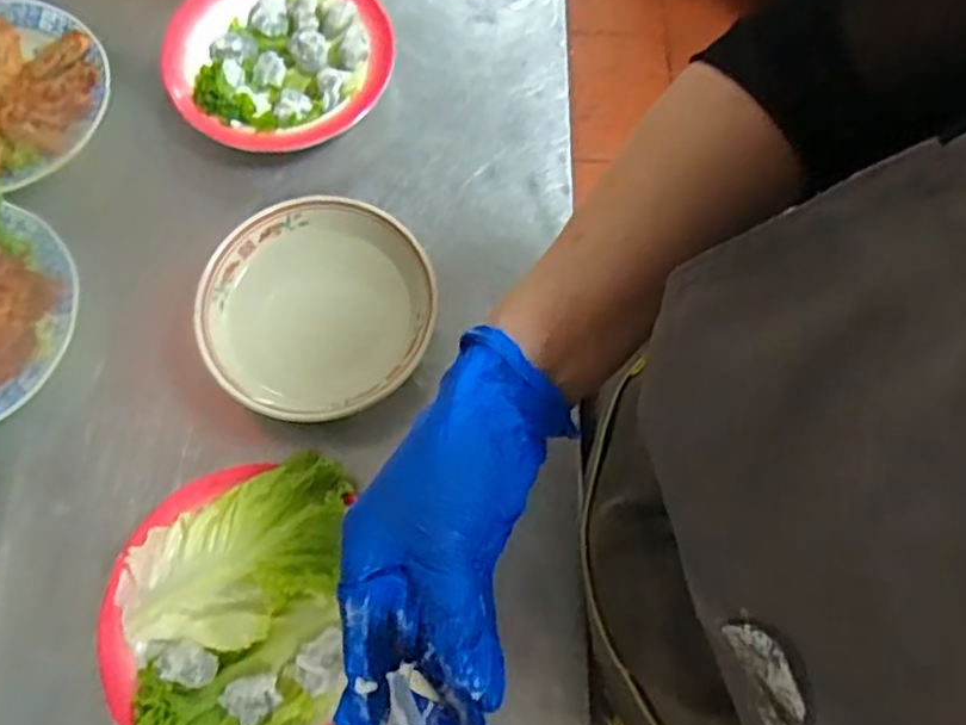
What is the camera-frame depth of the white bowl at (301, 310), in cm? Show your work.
Edge pixels: (193, 310), (437, 310)
Real span parallel to the image plane: about 16.0 cm
Span in the image = 437 - 193 = 244 px
Focal length: about 790 px
Depth = focal length * real span / span in the image = 790 * 16.0 / 244 = 51.8 cm
